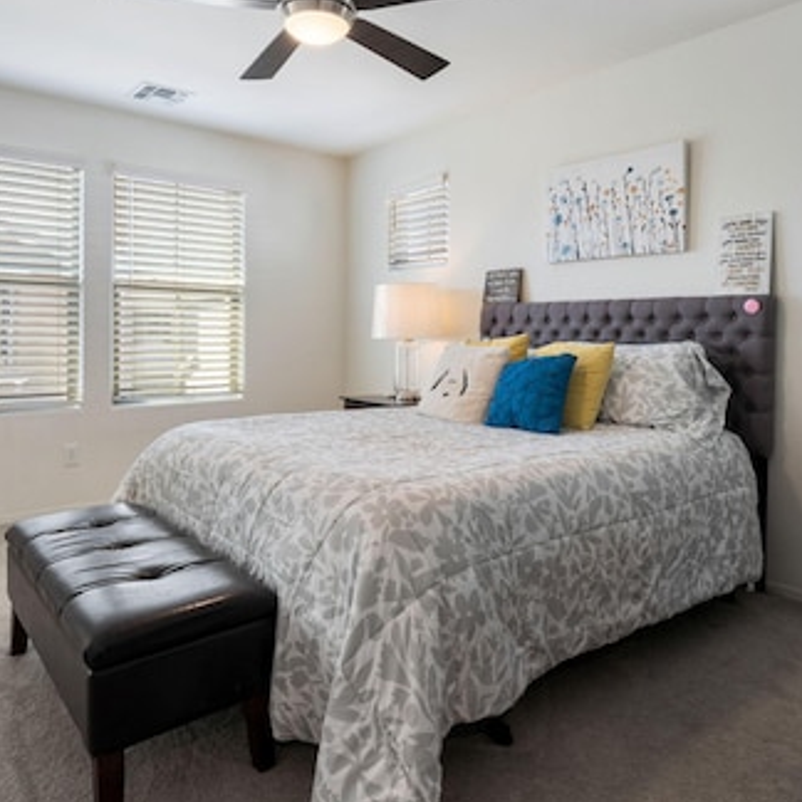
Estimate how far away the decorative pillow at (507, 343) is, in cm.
330.3
